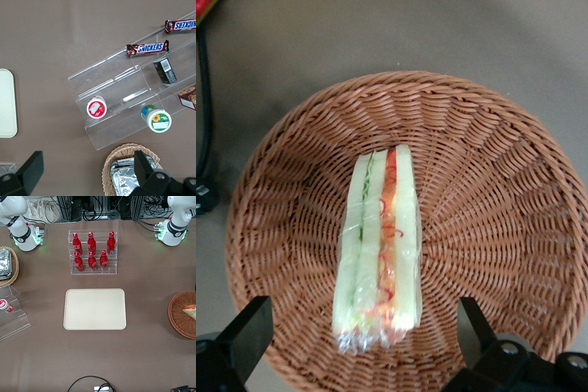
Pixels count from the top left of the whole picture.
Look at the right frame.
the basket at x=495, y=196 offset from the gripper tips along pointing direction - 5 in
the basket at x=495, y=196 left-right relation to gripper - Right
